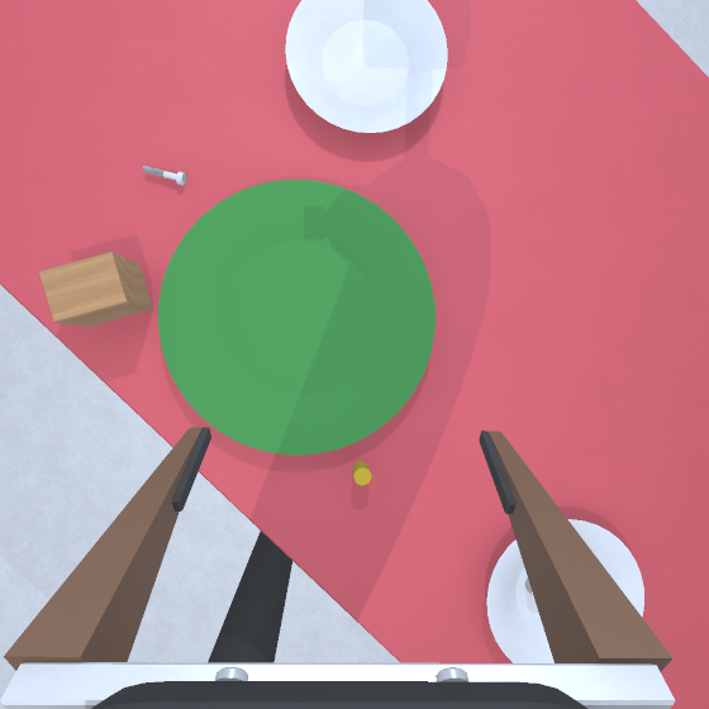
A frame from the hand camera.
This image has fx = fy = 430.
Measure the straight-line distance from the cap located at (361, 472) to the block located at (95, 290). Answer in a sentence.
The 3D distance between the cap located at (361, 472) and the block located at (95, 290) comes to 26.9 cm.
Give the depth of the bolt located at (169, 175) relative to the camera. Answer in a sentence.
The depth of the bolt located at (169, 175) is 38.8 cm.
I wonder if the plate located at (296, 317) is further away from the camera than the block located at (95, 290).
Yes
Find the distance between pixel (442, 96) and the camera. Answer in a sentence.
The estimated depth of pixel (442, 96) from the camera is 41.1 cm.
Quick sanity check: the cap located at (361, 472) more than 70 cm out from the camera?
No
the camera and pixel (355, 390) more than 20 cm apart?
Yes
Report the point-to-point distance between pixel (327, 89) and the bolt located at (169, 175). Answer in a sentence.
Pixel (327, 89) and the bolt located at (169, 175) sit about 16.7 cm from each other.
